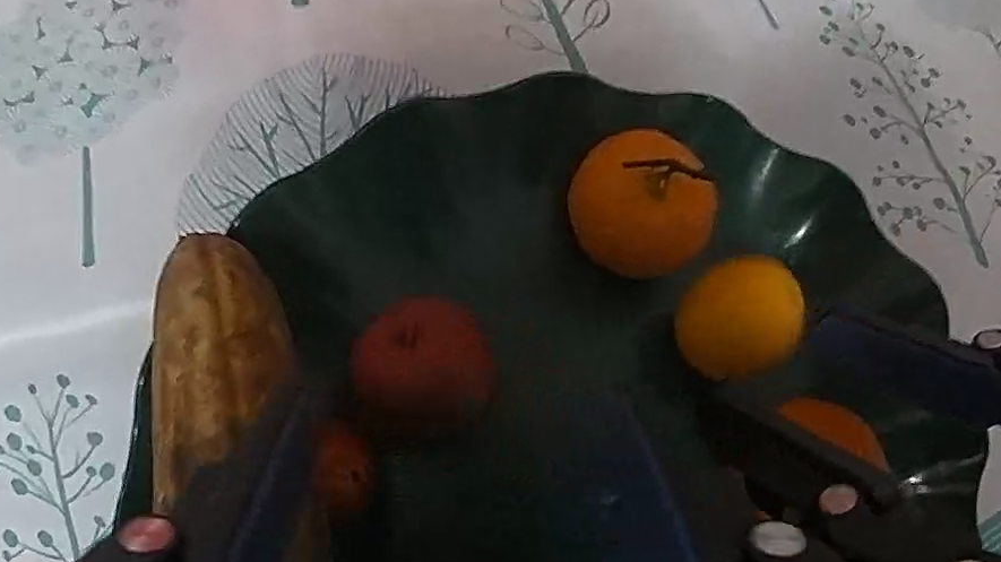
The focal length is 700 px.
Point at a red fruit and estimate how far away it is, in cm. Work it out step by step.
Pixel: (420, 366)
Endpoints: (407, 298), (434, 440)
Apparent size = sqrt((434 - 407)**2 + (440 - 298)**2) = 145 px
Real size ~ 3.6 cm
Depth = focal length * real size / apparent size = 700 * 3.6 / 145 = 17.4 cm
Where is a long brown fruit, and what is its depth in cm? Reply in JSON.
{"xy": [221, 366], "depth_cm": 13.0}
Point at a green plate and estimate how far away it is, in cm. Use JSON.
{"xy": [457, 173], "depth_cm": 19.2}
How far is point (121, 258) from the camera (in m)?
0.194
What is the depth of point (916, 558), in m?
0.083
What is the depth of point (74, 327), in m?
0.185
